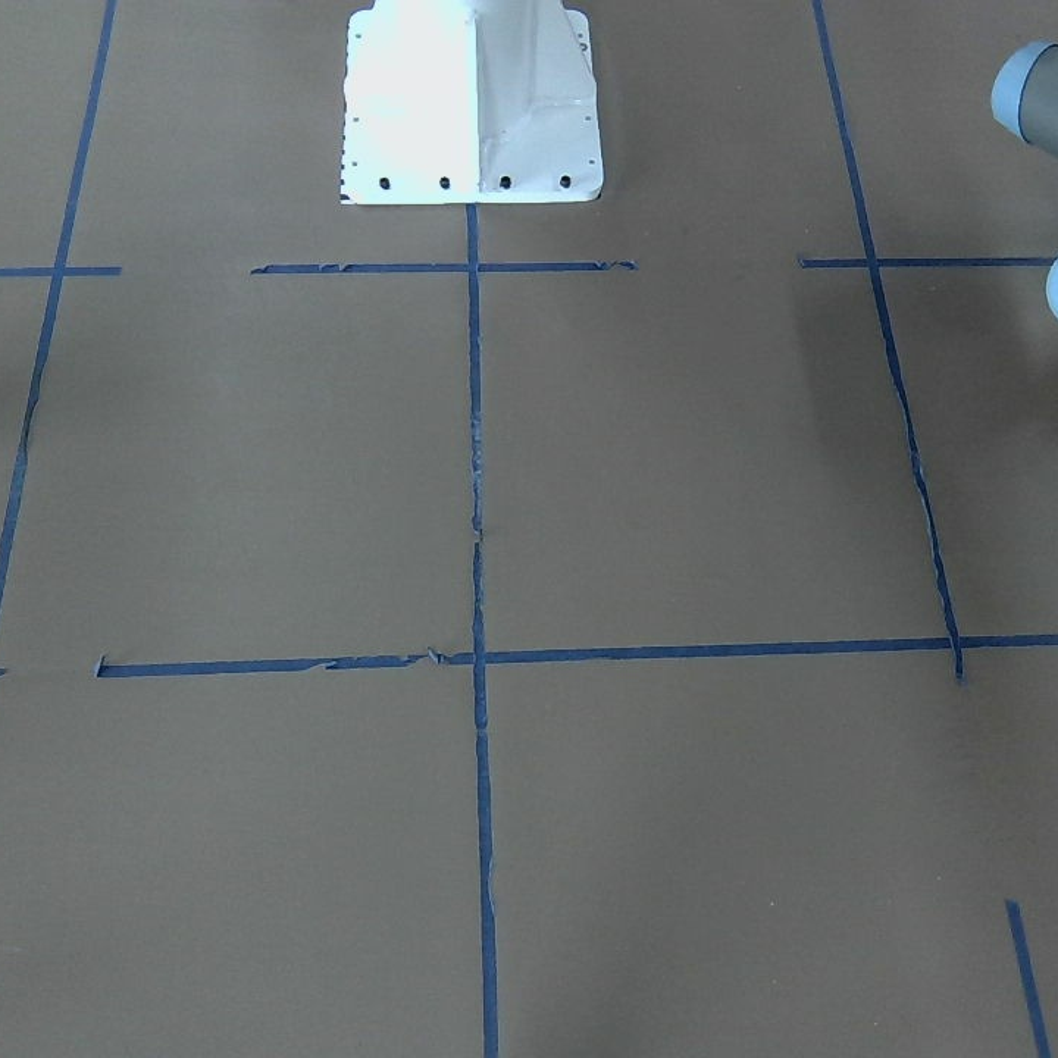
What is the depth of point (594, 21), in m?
1.129
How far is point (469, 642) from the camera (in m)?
0.842
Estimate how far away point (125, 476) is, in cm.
88.7
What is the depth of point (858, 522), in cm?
90.1
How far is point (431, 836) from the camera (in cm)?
77.7
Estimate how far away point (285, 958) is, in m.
0.738
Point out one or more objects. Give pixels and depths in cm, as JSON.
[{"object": "white pedestal column with base", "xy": [445, 102], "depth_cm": 100.0}]
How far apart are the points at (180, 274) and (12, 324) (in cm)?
15.9
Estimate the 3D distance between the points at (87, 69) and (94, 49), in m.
0.031
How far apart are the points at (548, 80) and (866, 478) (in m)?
0.525
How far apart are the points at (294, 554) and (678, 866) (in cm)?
40.5
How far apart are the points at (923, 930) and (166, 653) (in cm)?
62.7
